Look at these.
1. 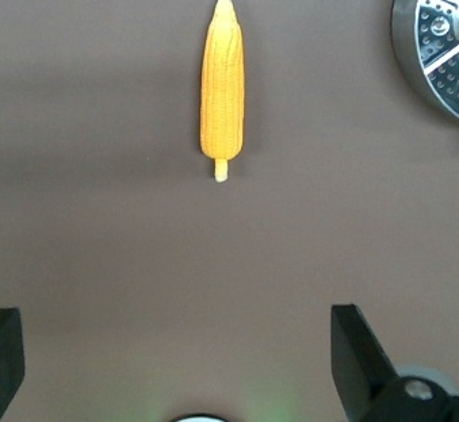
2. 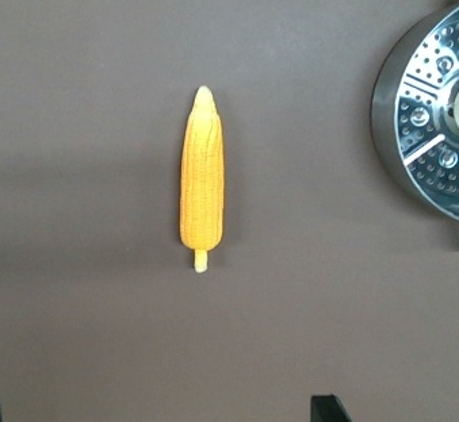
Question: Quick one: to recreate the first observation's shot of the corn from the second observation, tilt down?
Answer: Yes.

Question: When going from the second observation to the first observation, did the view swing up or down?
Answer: Down.

